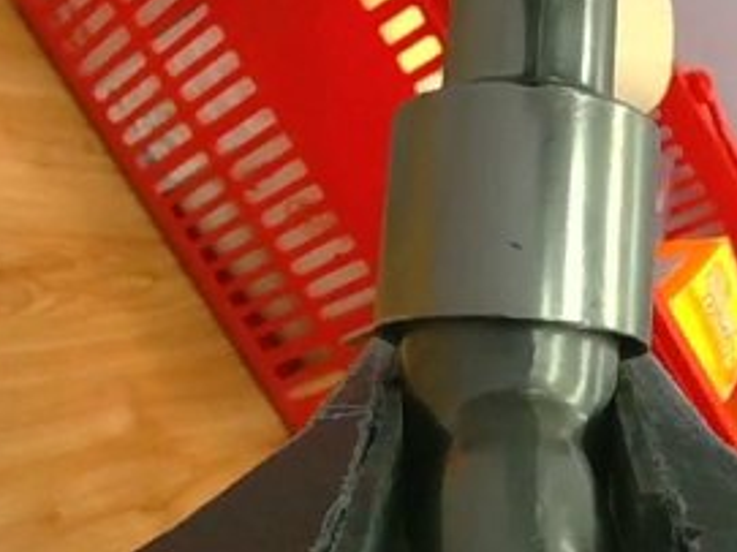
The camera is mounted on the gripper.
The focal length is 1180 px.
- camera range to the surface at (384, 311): 12.0 cm
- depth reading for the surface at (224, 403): 65.0 cm
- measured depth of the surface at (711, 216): 80.1 cm
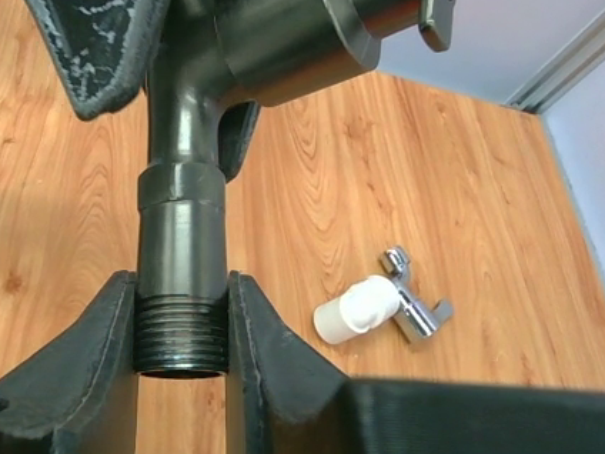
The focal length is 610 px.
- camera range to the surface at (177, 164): 12.8 cm
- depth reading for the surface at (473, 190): 70.7 cm
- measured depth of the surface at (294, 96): 13.5 cm
